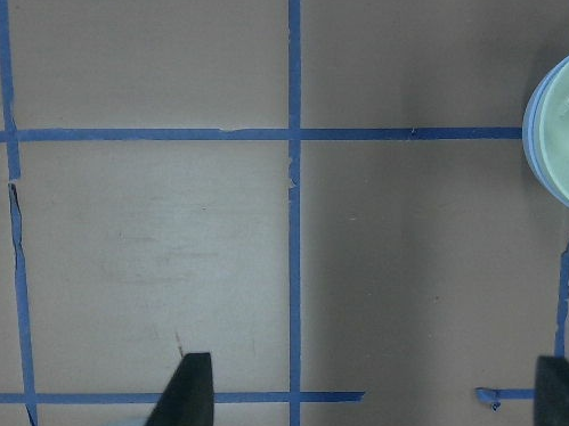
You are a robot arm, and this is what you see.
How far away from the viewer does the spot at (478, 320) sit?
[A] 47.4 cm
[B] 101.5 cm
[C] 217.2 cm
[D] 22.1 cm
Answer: [A]
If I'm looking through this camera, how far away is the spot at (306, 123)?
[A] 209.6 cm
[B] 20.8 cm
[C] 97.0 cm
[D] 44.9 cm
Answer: [D]
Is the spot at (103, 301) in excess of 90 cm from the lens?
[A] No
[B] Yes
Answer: [A]
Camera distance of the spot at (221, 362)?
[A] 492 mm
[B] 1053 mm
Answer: [A]
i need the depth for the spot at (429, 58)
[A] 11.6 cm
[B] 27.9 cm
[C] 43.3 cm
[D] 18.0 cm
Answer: [C]
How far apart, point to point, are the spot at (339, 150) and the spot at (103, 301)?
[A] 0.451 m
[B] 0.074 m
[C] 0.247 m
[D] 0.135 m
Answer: [C]
